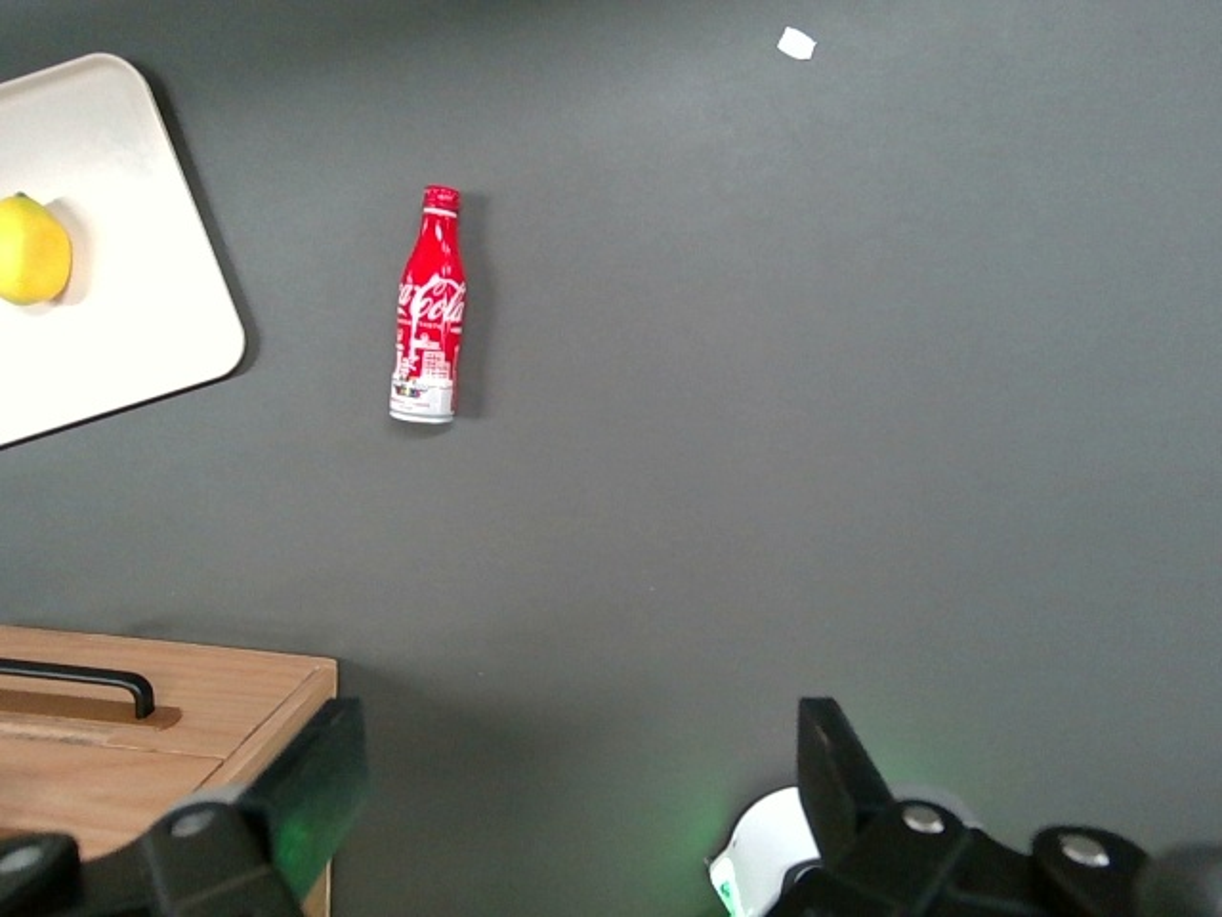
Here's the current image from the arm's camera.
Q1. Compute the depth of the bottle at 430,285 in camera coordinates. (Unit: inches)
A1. Looks like 22.6 in.

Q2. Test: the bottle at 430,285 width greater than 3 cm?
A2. yes

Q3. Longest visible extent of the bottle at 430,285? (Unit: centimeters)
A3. It measures roughly 18.5 cm.

